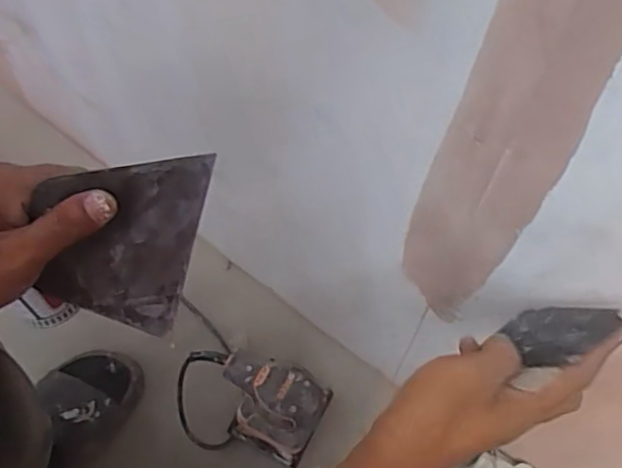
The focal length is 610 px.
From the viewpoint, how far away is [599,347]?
0.378 m

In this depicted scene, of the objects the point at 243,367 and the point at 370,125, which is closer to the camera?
the point at 370,125

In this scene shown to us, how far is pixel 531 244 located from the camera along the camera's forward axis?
0.447 meters

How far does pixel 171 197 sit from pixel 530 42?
0.223m

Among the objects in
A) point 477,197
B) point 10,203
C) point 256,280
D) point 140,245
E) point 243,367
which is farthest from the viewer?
point 256,280

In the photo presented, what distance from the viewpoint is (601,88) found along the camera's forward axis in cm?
31.7

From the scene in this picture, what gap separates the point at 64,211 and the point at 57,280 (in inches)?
2.35

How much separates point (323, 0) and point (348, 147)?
14.4cm

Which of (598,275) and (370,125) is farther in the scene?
(370,125)

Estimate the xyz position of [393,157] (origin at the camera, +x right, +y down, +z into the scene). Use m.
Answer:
(0.065, -0.060, 0.478)

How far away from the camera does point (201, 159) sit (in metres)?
0.368

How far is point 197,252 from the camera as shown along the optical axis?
3.009 ft

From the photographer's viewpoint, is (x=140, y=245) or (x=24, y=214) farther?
(x=140, y=245)

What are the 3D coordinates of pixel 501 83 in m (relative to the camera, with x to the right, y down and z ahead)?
(0.112, -0.088, 0.359)

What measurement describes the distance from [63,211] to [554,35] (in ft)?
0.924

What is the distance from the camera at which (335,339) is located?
0.880 meters

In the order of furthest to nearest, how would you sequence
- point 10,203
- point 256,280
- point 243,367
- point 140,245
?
point 256,280, point 243,367, point 140,245, point 10,203

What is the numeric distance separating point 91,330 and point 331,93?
586 millimetres

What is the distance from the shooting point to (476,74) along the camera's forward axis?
1.205 feet

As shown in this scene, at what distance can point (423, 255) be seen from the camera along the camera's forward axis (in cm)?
55.3

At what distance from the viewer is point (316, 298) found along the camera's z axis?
832 mm

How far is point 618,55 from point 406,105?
0.151 metres

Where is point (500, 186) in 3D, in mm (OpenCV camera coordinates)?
(130, -32, 419)
